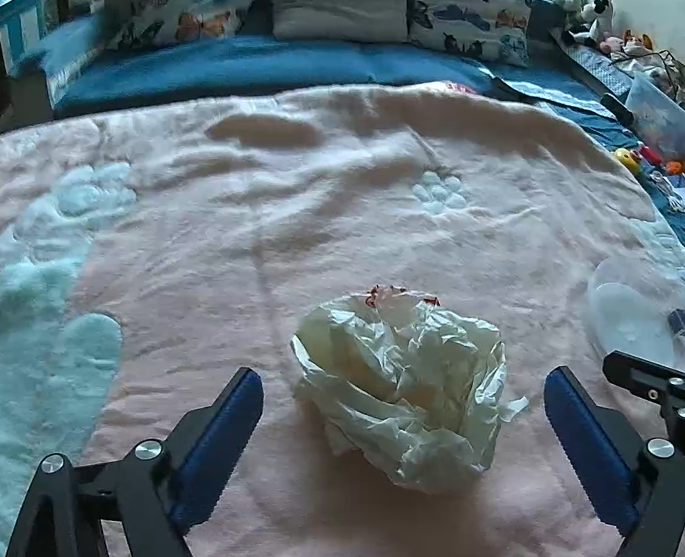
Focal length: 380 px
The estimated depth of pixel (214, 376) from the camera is 6 inches.
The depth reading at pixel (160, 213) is 8 inches.
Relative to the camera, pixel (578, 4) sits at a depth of 53 inches.
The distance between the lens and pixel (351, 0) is 51 inches.
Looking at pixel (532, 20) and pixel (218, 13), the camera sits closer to pixel (218, 13).
